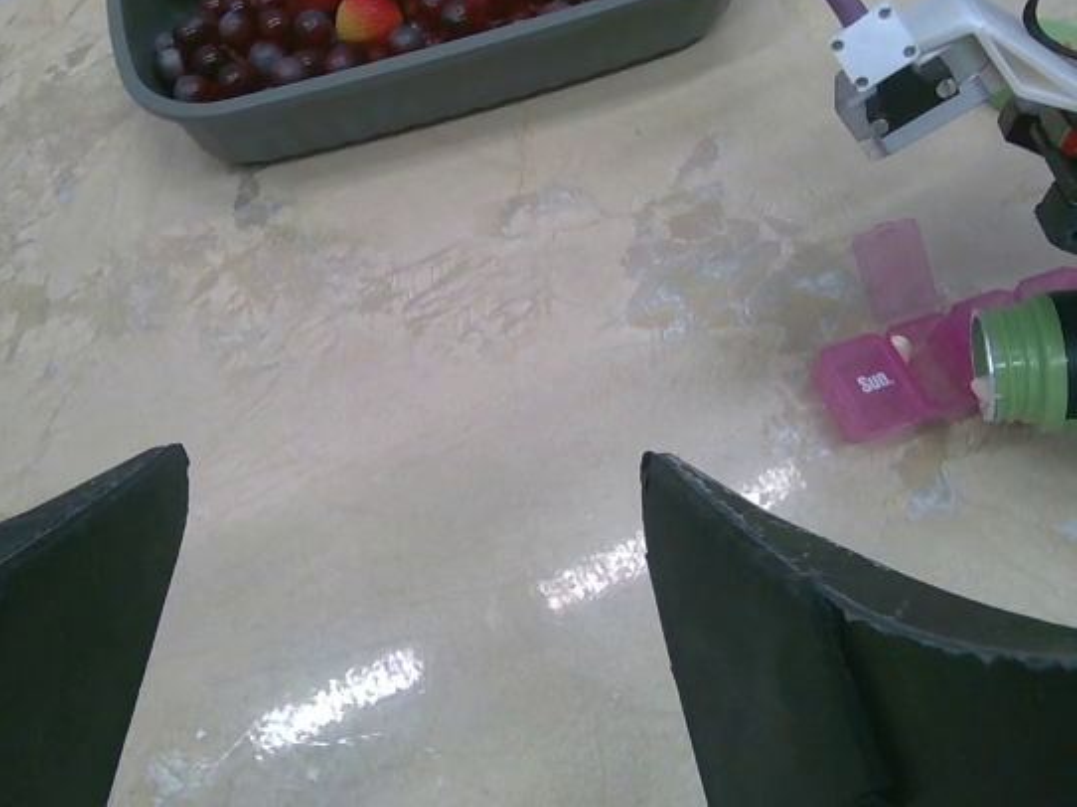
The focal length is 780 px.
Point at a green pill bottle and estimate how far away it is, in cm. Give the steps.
Location: (1026, 340)
Edges: (1024, 301), (1024, 424)
Apparent size = 424 - 301 = 123 px
Real size ≈ 4.3 cm
Distance from the camera = focal length * real size / apparent size = 780 * 4.3 / 123 = 27.3 cm
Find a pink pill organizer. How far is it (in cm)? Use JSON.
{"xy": [893, 380], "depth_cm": 30.3}
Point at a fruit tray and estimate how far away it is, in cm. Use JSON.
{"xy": [509, 62], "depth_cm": 38.8}
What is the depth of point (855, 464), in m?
0.314
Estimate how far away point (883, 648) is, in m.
0.065
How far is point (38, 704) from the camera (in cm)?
9.4
